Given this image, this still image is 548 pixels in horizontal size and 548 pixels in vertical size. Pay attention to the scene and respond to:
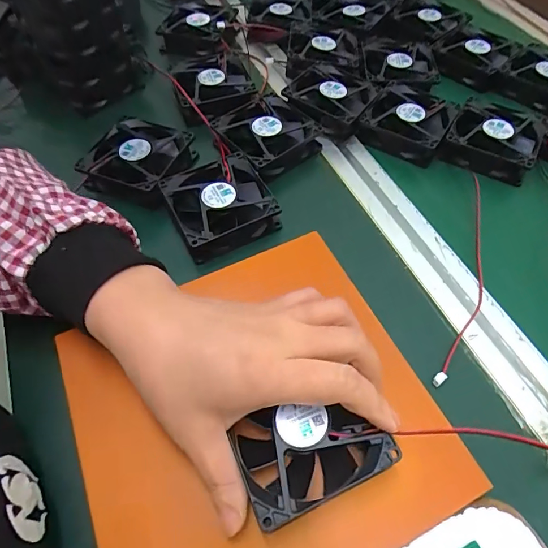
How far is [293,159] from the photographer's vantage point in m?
0.39

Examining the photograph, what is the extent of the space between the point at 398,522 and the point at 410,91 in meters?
0.39

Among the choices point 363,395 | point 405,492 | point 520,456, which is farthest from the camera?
point 520,456

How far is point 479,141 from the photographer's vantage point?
384 mm

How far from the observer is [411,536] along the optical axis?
0.23m

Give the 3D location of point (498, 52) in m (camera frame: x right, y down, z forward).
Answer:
(0.259, -0.256, 0.464)

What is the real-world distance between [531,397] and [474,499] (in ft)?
0.29

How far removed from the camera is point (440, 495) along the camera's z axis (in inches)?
9.18

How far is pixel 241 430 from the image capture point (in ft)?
0.81

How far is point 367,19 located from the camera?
1.632ft

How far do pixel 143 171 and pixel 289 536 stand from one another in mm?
293

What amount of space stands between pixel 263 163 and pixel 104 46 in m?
0.23

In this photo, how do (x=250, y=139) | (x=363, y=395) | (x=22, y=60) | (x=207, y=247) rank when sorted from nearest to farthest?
(x=363, y=395) < (x=207, y=247) < (x=250, y=139) < (x=22, y=60)

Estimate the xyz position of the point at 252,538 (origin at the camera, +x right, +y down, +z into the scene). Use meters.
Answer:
(-0.011, 0.139, 0.226)

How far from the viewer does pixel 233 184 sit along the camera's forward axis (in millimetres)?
354

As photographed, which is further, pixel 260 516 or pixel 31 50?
pixel 31 50

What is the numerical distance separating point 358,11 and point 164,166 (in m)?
0.34

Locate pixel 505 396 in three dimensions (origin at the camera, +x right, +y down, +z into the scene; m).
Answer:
(0.155, 0.082, 0.279)

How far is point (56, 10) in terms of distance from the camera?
0.41 meters

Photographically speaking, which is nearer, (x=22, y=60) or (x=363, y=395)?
(x=363, y=395)

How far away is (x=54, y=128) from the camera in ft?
1.62

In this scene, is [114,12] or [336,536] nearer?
[336,536]

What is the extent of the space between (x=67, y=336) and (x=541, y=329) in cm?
38.8
